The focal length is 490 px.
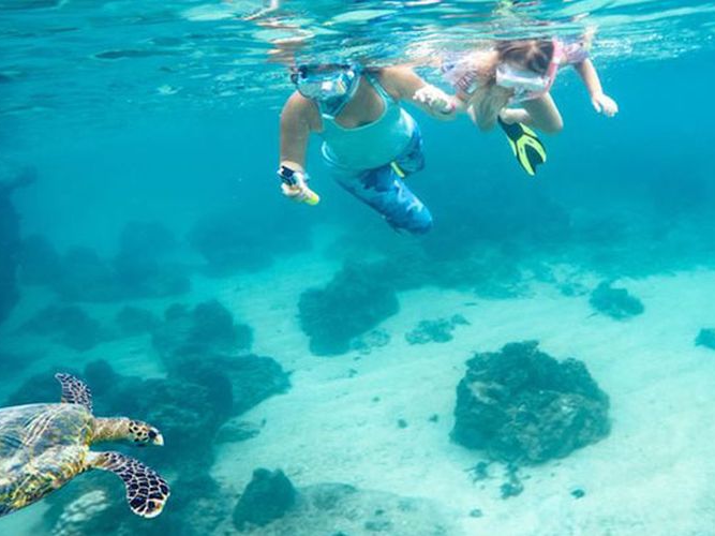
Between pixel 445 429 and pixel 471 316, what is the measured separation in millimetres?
6732

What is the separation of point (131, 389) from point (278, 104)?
27.0 m

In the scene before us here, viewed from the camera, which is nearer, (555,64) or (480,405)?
(555,64)

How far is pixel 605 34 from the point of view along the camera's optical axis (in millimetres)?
17761

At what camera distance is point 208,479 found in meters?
10.5

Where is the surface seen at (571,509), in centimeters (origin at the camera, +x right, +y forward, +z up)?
(377, 871, -426)

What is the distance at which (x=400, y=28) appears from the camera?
445 inches

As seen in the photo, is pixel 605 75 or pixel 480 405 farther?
pixel 605 75

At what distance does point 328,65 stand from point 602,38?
55.5ft

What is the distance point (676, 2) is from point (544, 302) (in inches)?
408

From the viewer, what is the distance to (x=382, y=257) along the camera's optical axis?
78.6 ft

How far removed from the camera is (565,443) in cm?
1005

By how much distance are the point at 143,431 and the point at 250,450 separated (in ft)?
21.7

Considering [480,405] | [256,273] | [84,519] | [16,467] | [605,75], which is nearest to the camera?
[16,467]

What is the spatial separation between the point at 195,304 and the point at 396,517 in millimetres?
16815

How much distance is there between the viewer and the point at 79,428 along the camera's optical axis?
5.66 meters

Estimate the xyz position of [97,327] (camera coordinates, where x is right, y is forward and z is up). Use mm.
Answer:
(-11933, 21960, -2722)

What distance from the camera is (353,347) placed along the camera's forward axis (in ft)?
54.4

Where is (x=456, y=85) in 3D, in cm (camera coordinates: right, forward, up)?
(134, 667, 248)

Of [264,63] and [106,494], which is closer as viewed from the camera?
[106,494]

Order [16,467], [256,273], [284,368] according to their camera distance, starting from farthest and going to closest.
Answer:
1. [256,273]
2. [284,368]
3. [16,467]

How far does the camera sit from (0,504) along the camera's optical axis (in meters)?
4.79

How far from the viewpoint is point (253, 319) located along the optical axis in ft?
67.7
